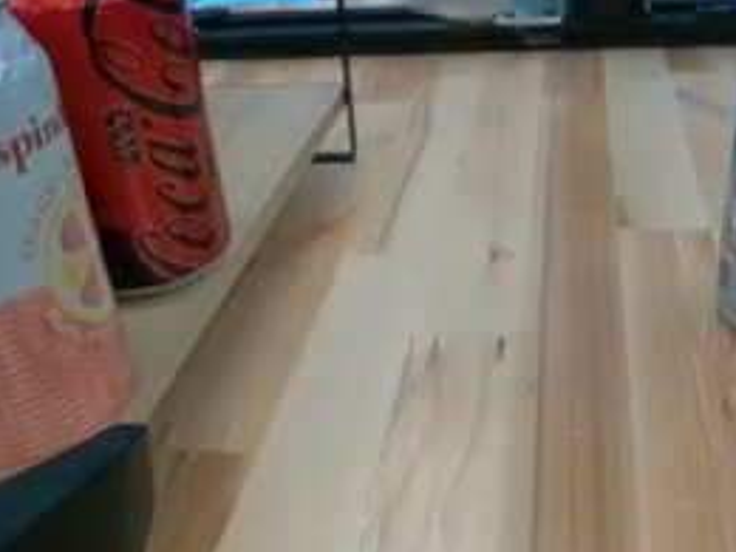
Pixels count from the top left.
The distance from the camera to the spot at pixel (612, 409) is 0.35 m.
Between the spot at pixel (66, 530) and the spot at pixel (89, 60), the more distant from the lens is the spot at pixel (89, 60).
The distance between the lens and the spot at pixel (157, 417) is 0.37 m.
